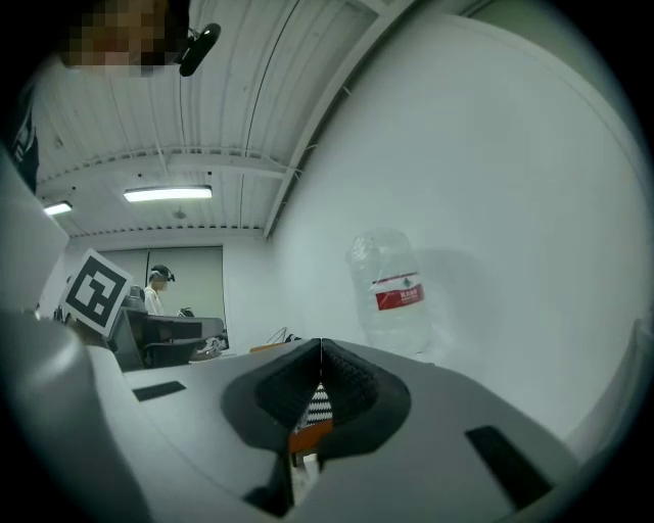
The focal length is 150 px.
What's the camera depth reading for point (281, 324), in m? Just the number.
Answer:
2.70
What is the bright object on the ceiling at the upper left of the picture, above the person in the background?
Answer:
It is a long ceiling light that is switched on.
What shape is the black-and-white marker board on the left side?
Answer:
The marker board is square, and it is tilted in this view.
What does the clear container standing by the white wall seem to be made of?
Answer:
Clear plastic
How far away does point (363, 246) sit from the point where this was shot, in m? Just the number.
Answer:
0.56
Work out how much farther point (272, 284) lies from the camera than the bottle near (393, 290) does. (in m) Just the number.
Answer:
2.48
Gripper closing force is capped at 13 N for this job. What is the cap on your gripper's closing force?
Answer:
13 N
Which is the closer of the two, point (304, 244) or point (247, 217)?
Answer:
point (304, 244)
